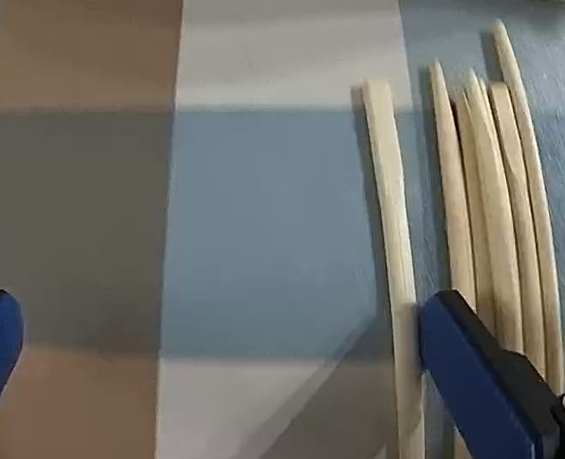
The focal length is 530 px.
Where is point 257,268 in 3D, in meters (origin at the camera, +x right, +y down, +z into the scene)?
(-0.006, 0.009, 0.124)

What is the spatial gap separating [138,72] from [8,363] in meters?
0.082

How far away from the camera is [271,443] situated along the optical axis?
116 mm

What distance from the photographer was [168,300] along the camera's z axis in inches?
4.80

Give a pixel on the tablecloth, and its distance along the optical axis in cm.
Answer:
(84, 176), 12.7 cm

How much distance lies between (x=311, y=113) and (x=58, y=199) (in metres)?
0.069

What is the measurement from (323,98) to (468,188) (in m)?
0.044

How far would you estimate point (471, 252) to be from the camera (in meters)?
0.124

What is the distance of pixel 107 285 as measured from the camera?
122mm

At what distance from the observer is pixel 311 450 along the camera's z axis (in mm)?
116

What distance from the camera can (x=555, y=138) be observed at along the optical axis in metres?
0.133

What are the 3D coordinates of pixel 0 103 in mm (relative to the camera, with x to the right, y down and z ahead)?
(-80, -34, 131)

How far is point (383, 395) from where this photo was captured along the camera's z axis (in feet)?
0.390

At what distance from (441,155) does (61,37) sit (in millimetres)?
111

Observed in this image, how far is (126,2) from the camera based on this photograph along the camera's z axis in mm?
138

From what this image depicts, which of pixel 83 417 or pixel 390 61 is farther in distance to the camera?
pixel 390 61
